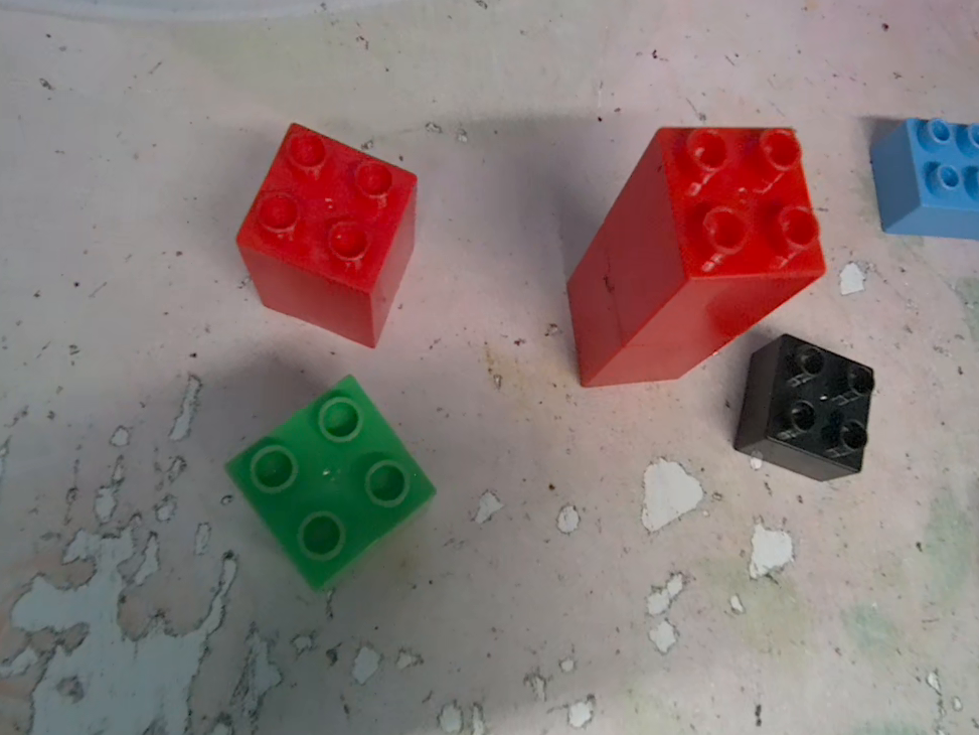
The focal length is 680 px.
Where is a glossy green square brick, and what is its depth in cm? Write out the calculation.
Location: (331, 481)
Edge pixels: (288, 421), (375, 541)
Apparent span = √((375 - 288)² + (541 - 421)²) = 148 px
Real span ≈ 3.0 cm
Distance from the camera = focal length × real span / apparent span = 680 × 3.0 / 148 = 13.8 cm
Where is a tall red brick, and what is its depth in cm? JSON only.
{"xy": [692, 257], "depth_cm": 13.2}
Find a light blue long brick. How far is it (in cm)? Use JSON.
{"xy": [974, 179], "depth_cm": 22.6}
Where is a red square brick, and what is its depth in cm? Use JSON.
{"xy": [328, 232], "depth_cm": 15.7}
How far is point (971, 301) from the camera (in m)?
0.243
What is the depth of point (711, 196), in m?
0.135
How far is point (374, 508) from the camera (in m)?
0.145
